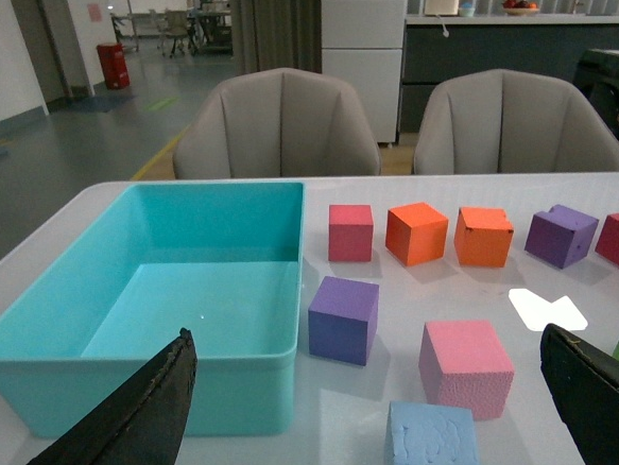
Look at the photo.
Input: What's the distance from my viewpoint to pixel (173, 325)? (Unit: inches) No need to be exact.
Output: Pixel (173, 325) sits about 19 in away.
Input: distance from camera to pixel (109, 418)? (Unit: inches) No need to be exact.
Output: Close to 3 in.
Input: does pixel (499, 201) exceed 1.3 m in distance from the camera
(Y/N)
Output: N
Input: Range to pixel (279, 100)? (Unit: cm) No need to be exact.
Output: Roughly 101 cm.
